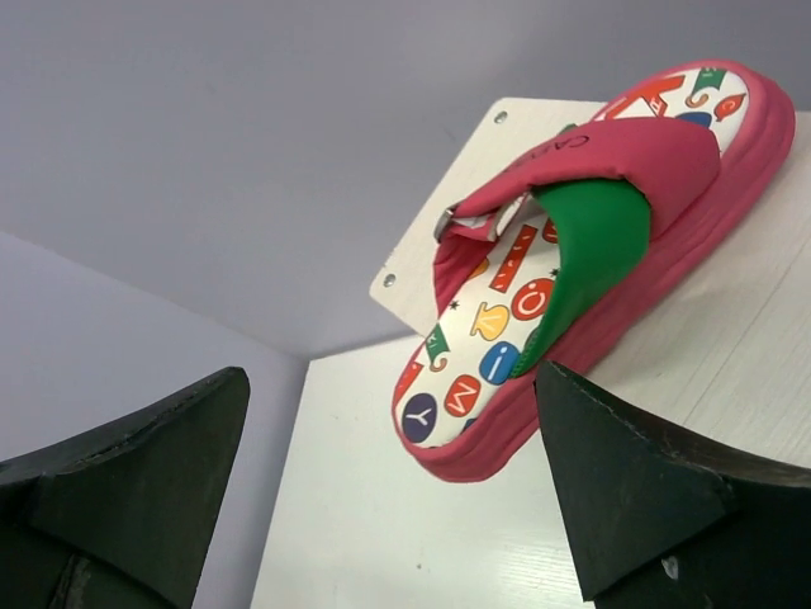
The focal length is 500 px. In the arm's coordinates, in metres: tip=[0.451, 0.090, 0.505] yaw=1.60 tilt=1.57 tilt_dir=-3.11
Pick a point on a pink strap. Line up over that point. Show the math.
Pink strap: at (668, 157)
Going straight down, the gripper lands at: (763, 598)
Gap right in the image ~ 0.091 m, ignoring height (the point only appears left of the landing spot because of the viewpoint)
Gap up in the image ~ 0.084 m
Image right, in the arm's axes = (cos(yaw), sin(yaw)) = (cos(1.60), sin(1.60)) = (-0.029, 1.000)
Image up, in the arm's axes = (-sin(yaw), cos(yaw)) = (-1.000, -0.029)
Move = gap right * image right + gap up * image up = 0.091 * (-0.029, 1.000) + 0.084 * (-1.000, -0.029) = (-0.087, 0.089) m
Target = tip + move = (0.451, 0.090) + (-0.087, 0.089) = (0.364, 0.179) m
Length of the move = sqrt((-0.087)**2 + 0.089**2) = 0.124 m
Lined up before moving (within 0.02 m)? 0.124 >= 0.02, so no
